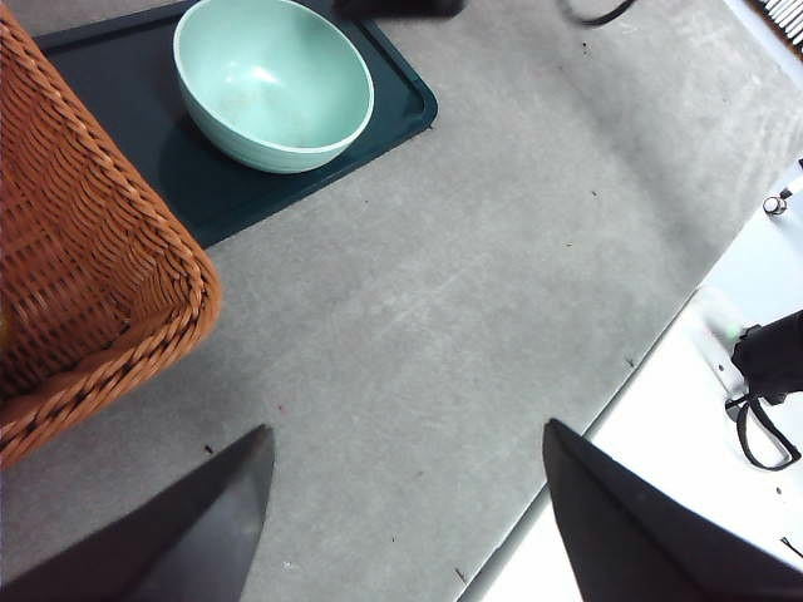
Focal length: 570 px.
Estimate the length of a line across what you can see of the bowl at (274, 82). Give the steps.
Physical size: about 12.0 cm
Edges: (180, 87), (373, 87)
Size in the image = 373 - 180 = 193 px
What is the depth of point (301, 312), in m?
0.352
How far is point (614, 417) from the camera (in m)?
0.425
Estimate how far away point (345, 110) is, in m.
0.380
